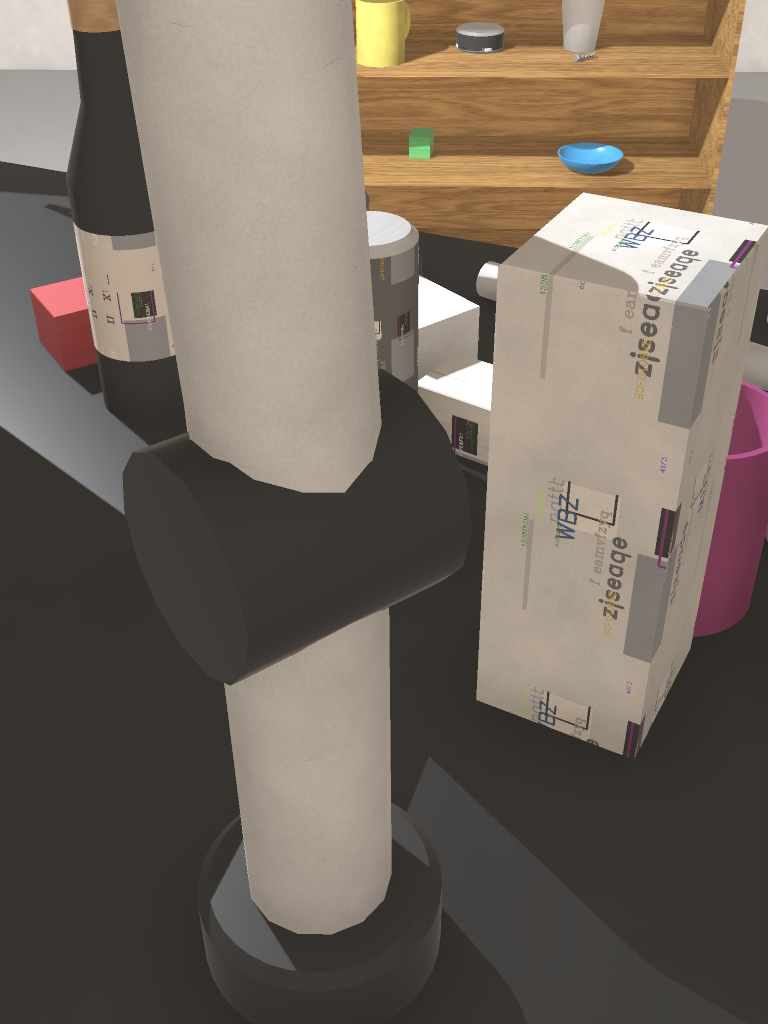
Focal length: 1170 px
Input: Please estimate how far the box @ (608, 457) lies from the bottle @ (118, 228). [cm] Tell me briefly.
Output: Close to 33.4cm.
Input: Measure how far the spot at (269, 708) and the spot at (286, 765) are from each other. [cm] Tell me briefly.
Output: Looks like 2.1cm.
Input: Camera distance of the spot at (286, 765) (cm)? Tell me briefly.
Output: About 32.1cm from the camera.
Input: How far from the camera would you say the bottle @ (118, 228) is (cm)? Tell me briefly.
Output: Its depth is about 61.6cm.
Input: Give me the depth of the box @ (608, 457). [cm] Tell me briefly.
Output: Somewhere near 39.9cm.
